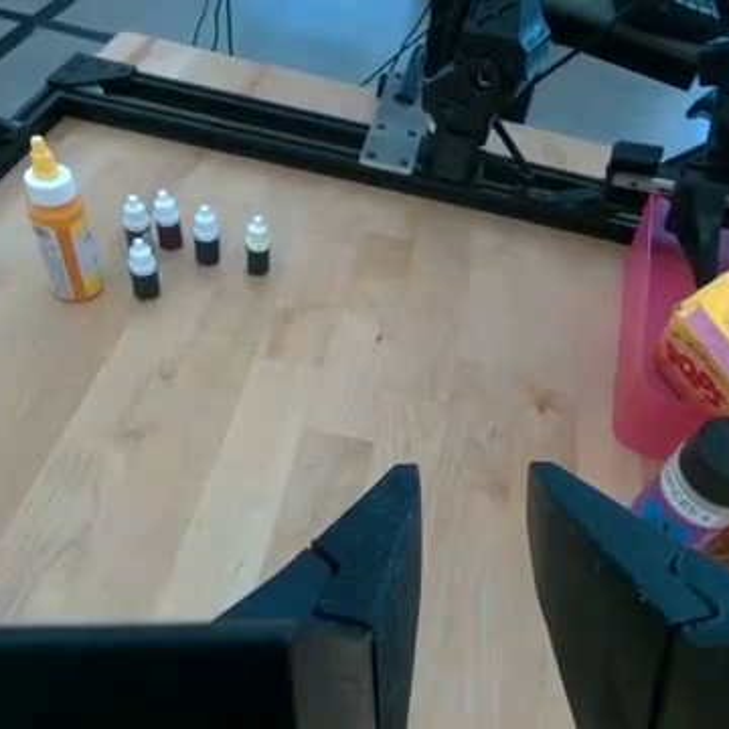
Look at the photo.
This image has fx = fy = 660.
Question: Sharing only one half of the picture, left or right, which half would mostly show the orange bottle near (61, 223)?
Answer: left

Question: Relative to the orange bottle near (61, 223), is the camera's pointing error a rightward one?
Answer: yes

